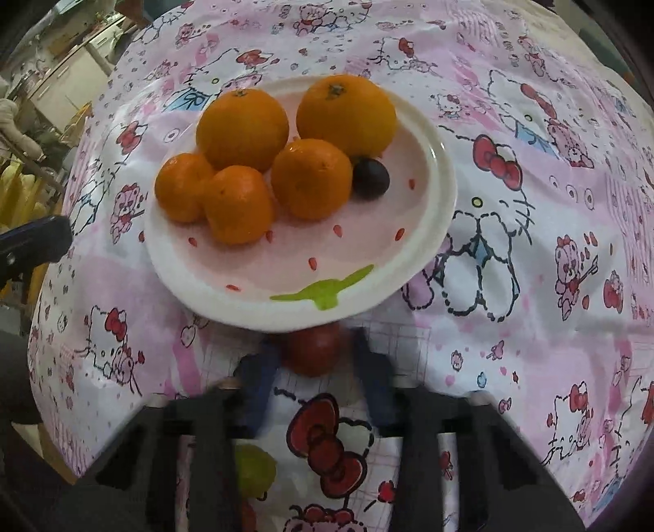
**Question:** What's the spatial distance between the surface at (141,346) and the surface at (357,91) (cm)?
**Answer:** 20.3 cm

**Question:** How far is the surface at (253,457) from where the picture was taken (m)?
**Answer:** 0.096 m

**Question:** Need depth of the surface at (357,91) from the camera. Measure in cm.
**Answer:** 11.3 cm

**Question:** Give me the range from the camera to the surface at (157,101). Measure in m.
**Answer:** 0.189 m

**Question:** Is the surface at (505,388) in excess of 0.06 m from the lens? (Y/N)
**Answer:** Y

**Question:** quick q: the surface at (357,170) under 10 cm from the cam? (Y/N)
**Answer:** N

